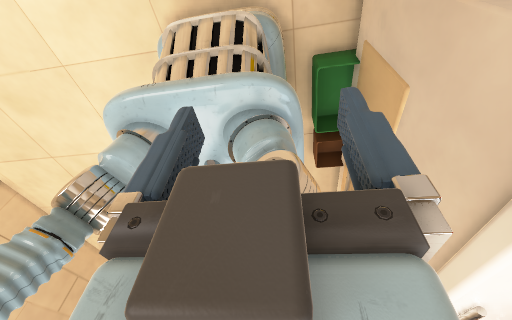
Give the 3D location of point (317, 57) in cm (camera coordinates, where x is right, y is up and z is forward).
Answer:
(23.9, 39.8, 88.3)

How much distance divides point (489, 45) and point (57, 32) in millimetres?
1299

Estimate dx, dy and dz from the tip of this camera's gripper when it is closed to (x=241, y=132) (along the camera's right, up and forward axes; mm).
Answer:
(-38, 29, 336)

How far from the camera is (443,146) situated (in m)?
0.41

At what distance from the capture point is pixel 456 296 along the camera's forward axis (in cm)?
38.3

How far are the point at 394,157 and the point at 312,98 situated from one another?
98.0cm

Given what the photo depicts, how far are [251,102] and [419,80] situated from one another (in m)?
0.35

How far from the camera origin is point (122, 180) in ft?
1.66

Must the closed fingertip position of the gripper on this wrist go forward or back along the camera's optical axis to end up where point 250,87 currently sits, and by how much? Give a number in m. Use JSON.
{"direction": "forward", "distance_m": 0.329}

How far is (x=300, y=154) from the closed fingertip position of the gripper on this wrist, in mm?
475

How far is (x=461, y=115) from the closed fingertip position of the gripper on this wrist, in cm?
37.9

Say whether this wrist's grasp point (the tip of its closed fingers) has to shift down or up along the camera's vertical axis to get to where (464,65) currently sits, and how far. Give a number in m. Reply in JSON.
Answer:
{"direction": "up", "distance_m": 0.113}

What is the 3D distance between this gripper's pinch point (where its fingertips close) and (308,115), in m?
1.01

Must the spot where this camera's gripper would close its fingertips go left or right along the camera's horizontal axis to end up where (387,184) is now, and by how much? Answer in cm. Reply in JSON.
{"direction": "right", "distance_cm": 4.3}

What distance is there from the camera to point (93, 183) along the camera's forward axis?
46.0 centimetres

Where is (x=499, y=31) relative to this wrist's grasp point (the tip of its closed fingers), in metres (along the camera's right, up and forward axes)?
(0.300, 0.131, 0.131)

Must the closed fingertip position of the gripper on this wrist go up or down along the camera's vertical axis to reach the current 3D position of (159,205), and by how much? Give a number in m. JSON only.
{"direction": "down", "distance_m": 0.046}

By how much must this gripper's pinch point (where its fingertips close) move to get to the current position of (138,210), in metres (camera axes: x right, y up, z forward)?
(-0.048, -0.048, -0.075)

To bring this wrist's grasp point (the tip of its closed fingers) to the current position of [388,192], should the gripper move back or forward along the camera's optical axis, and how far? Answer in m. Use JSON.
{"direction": "back", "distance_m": 0.086}

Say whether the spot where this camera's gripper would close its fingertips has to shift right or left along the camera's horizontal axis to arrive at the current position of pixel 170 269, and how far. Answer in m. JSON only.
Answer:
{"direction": "left", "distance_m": 0.022}
